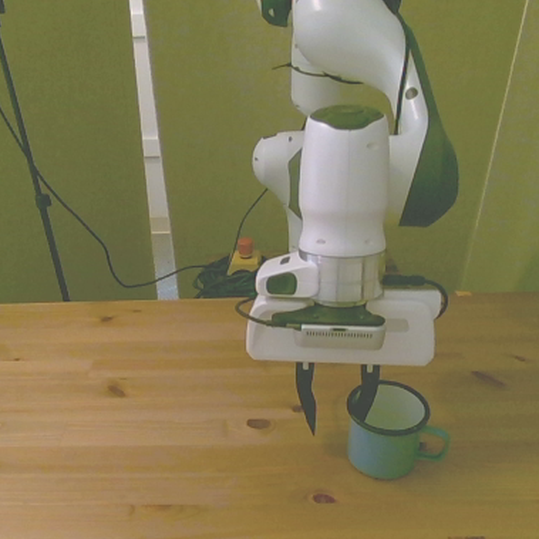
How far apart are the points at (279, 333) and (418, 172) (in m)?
0.217
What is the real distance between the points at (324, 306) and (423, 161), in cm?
18.0
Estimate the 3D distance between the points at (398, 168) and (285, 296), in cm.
17.7
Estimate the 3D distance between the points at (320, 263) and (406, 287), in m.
0.100
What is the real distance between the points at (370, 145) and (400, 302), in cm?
15.8
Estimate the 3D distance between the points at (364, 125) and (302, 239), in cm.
11.9
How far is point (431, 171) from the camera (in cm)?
56.9
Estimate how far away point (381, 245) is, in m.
0.544
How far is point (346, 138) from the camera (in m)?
0.492
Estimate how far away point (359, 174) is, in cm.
49.9
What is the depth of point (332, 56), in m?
0.672
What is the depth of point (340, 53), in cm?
66.4
